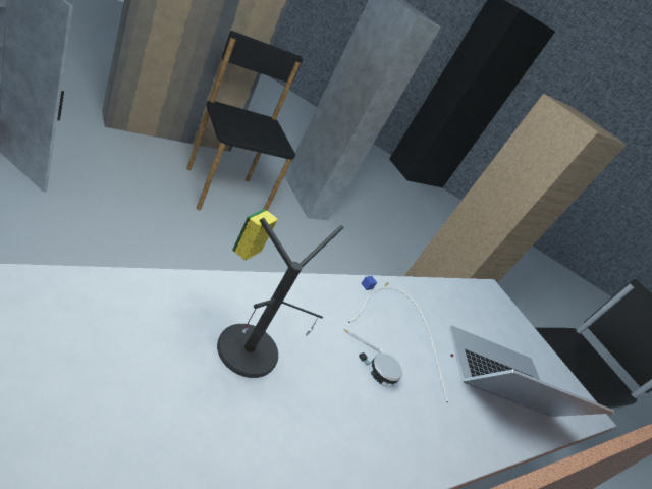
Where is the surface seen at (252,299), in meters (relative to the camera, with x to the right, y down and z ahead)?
(-0.192, 0.142, 1.197)

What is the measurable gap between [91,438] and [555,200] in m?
2.197

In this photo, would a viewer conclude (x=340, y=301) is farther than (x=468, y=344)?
No

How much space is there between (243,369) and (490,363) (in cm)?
82.7

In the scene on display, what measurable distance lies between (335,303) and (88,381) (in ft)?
2.241

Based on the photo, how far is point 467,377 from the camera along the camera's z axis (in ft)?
4.377

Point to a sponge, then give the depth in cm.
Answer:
(253, 234), 93.3 cm

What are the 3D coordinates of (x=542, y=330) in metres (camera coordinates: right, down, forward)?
(1.067, 0.424, 2.264)

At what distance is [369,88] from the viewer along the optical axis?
2533 mm

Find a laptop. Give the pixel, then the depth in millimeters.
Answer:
(511,382), 1215 millimeters

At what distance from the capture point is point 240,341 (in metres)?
1.056

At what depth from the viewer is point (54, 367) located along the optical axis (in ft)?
2.748

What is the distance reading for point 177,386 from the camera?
0.918 metres

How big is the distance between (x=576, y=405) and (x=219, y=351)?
3.162 ft

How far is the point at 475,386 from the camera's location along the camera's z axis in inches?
52.40

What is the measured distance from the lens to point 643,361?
2168mm

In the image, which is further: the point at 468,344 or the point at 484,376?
the point at 468,344

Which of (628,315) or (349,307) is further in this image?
(628,315)

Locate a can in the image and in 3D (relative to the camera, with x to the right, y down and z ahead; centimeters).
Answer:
(385, 370), at (15.2, 32.0, 116.9)

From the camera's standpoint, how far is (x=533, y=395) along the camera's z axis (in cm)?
126.6
